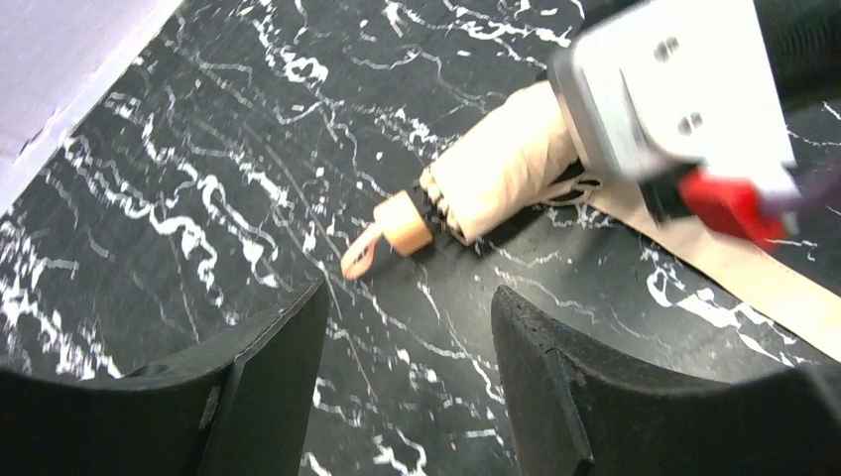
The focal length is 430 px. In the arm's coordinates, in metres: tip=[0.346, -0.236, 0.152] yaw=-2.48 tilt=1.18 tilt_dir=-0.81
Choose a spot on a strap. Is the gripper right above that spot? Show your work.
Strap: at (780, 293)
Going straight down, the gripper lands at: (458, 328)
Gap right in the picture ≈ 0.182 m
Gap up in the picture ≈ 0.016 m
Picture right, in the arm's axes = (cos(yaw), sin(yaw)) = (cos(-2.48), sin(-2.48)) = (-0.789, -0.614)
Picture up, in the arm's axes = (-sin(yaw), cos(yaw)) = (0.614, -0.789)
Move = gap right * picture right + gap up * picture up = 0.182 * (-0.789, -0.614) + 0.016 * (0.614, -0.789) = (-0.134, -0.124) m
New position = tip + move = (0.346, -0.236) + (-0.134, -0.124) = (0.212, -0.360) m
Length of the move = sqrt((-0.134)^2 + (-0.124)^2) = 0.183 m
Lined up (within 0.02 m)? 0.183 >= 0.02, so no
